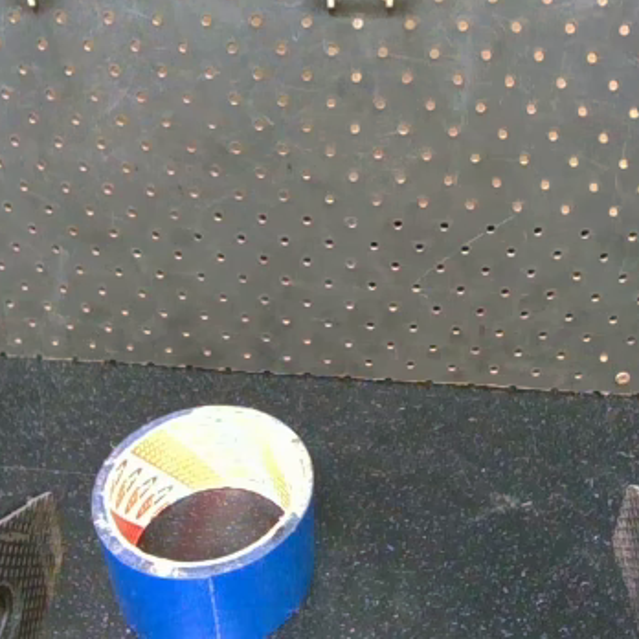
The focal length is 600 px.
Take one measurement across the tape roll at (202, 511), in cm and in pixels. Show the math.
Physical size ≈ 8.2 cm
Edge pixels: (94, 523), (313, 520)
Apparent size = √((313 - 94)² + (523 - 520)²) = 219 px
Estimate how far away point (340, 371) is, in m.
0.386
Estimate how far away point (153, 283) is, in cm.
37.3
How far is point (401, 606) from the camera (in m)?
0.250
